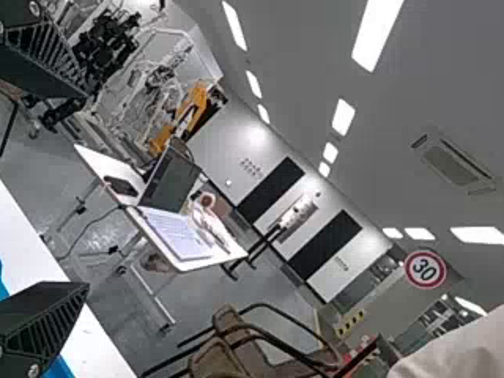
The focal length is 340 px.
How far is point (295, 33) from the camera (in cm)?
420.8
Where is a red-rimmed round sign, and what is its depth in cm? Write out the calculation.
Position in the image: (426, 266)
Edge pixels: (405, 270), (446, 270)
Size in the image = 446 - 405 = 41 px
Physical size ≈ 46.9 cm
Depth = focal length × physical size / size in the image = 340 × 46.9 / 41 = 388.9 cm
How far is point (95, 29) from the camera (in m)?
2.985
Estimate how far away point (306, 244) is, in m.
8.595
